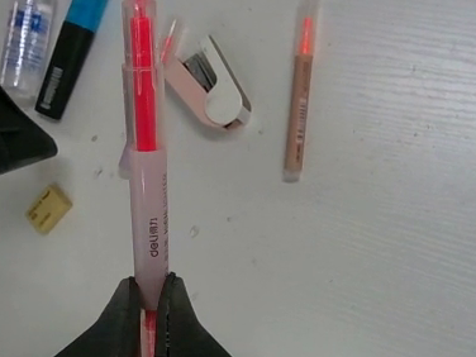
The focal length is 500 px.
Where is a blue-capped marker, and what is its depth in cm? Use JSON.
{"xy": [87, 5], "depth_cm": 37.6}
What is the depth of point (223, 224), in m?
0.35
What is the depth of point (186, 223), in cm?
36.0
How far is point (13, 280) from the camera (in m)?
0.41
